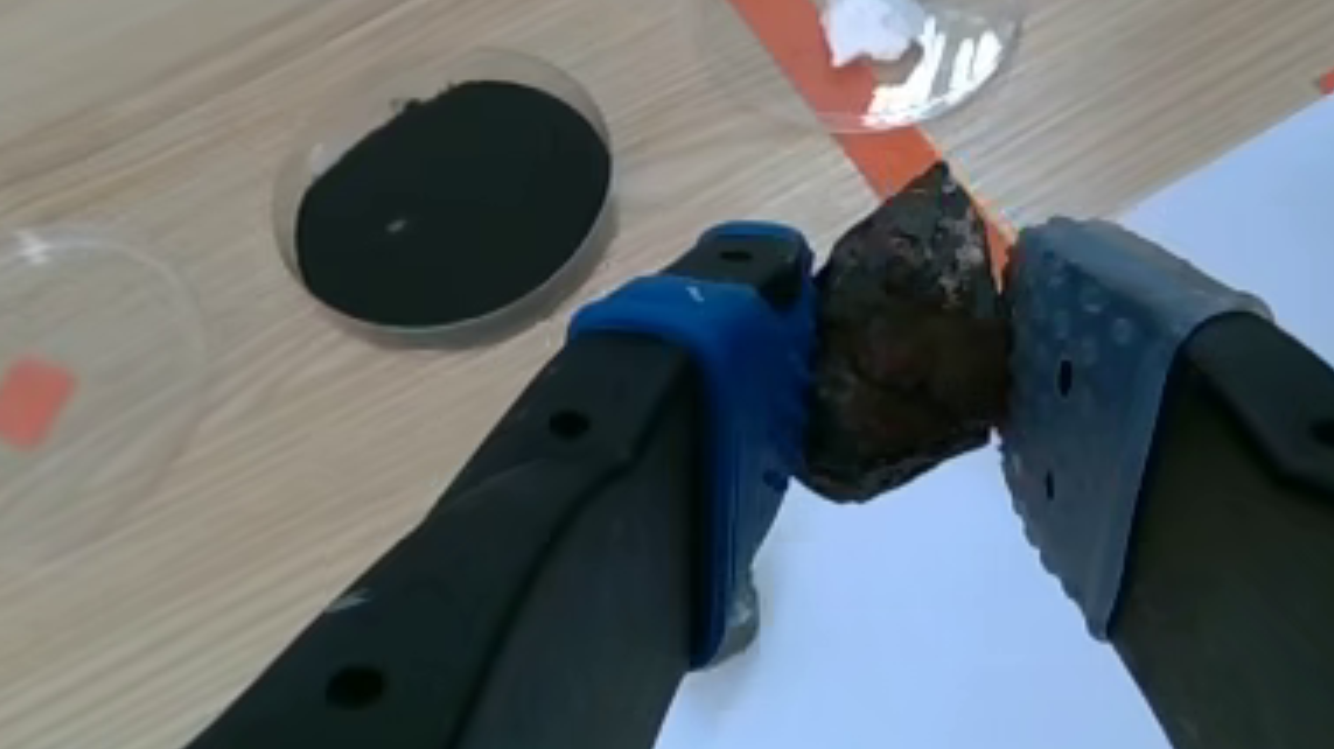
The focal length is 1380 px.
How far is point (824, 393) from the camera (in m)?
0.138
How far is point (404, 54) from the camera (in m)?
0.383
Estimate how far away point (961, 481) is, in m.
0.307
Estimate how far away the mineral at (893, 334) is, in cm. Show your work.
Physical size ≈ 1.9 cm
Endpoints: (817, 327), (1008, 345)
Size in the image = sqrt((1008 - 817)^2 + (345 - 327)^2) = 192 px
Depth = focal length * physical size / size in the image = 1380 * 1.9 / 192 = 13.7 cm
